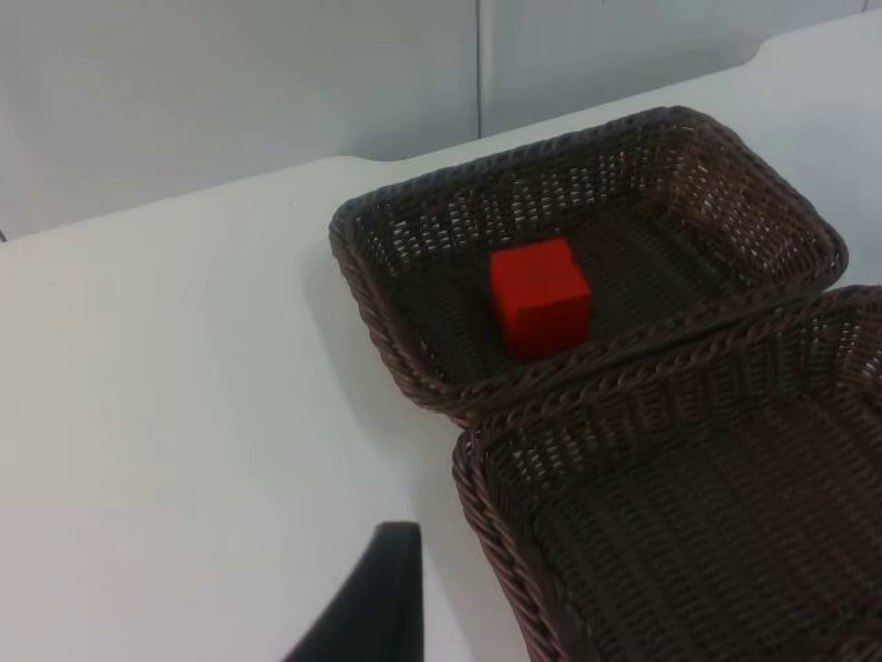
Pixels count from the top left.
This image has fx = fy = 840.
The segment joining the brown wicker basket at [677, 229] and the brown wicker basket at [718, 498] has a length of 217 millimeters.
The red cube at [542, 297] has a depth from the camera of 505 millimeters.
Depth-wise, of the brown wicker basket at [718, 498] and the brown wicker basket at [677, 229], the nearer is the brown wicker basket at [718, 498].
